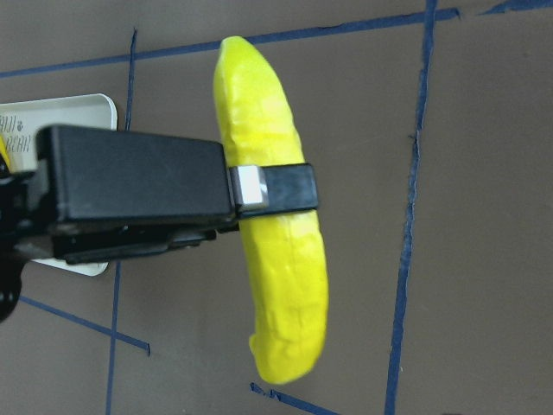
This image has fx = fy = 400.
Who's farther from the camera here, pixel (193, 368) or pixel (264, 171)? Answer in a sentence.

Between pixel (193, 368) and pixel (264, 171), the greater distance from the camera belongs to pixel (193, 368).

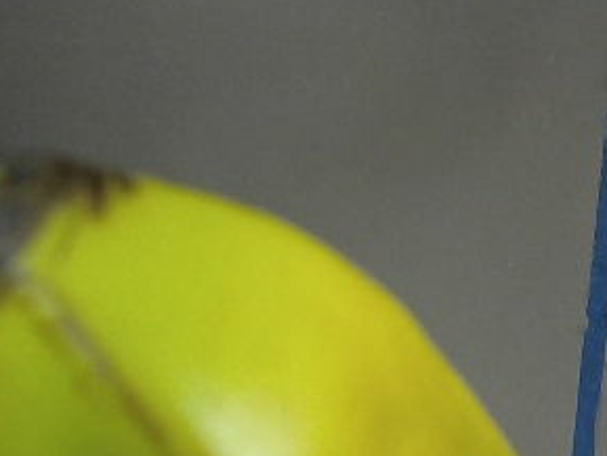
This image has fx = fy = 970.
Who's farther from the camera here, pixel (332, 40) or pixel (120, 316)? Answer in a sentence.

Between pixel (332, 40) and pixel (120, 316), the greater distance from the camera belongs to pixel (332, 40).

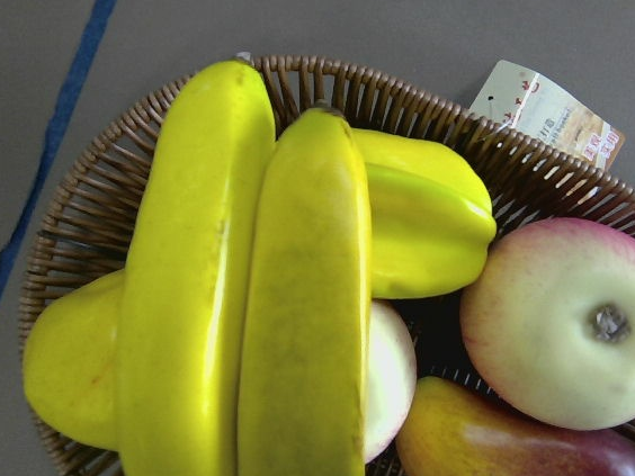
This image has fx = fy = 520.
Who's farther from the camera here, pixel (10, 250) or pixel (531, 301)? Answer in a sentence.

Between pixel (10, 250) and pixel (531, 301), the greater distance from the camera belongs to pixel (10, 250).

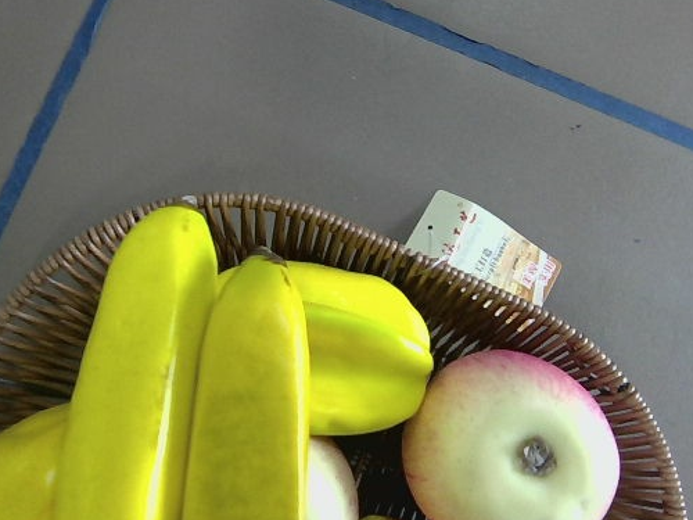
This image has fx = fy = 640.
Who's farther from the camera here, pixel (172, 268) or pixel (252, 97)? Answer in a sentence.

Between pixel (172, 268) and pixel (252, 97), the greater distance from the camera belongs to pixel (252, 97).

